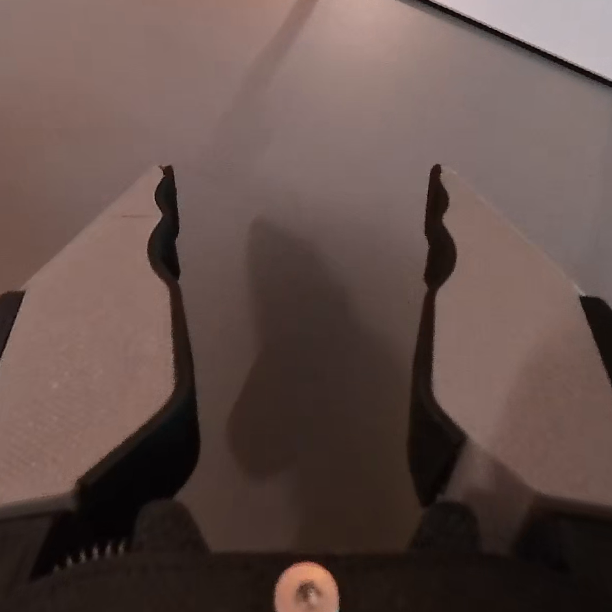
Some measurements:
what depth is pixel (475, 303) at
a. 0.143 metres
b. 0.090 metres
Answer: b
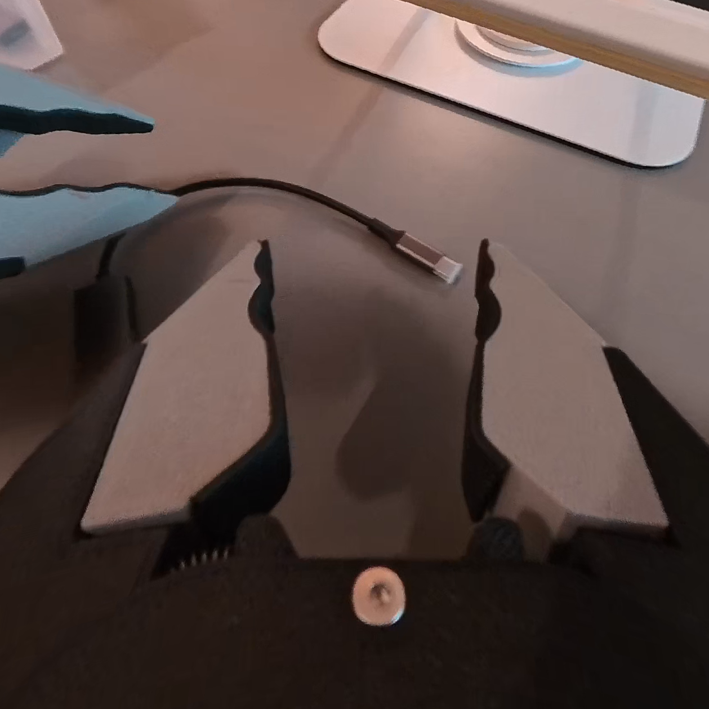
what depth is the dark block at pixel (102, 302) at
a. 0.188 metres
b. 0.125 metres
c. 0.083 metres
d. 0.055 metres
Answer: a
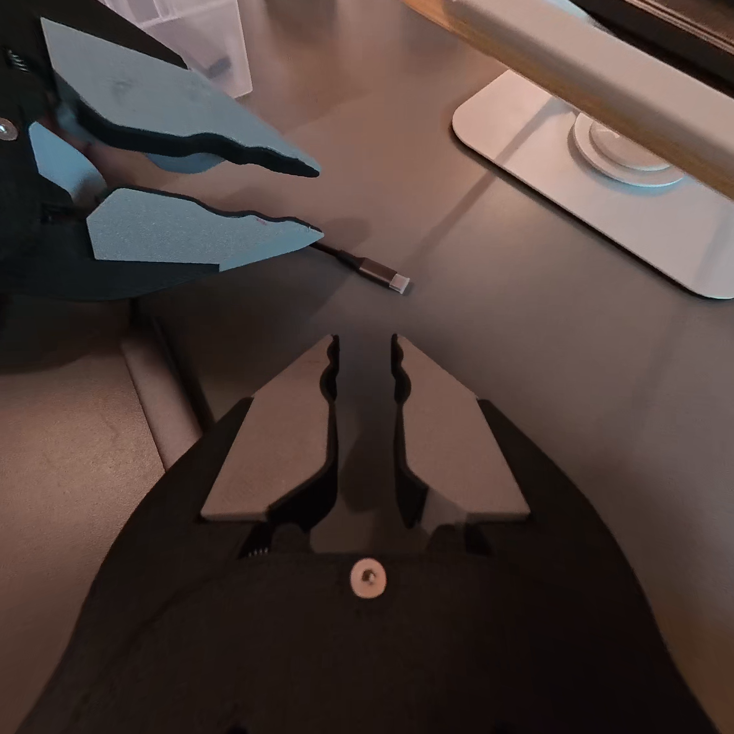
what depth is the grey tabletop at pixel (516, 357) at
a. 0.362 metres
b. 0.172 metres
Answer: b
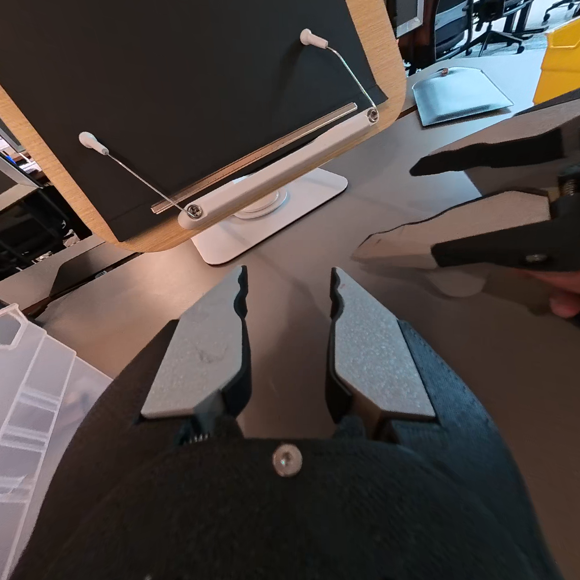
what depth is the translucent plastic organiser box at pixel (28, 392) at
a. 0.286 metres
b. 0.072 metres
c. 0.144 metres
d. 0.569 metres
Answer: c
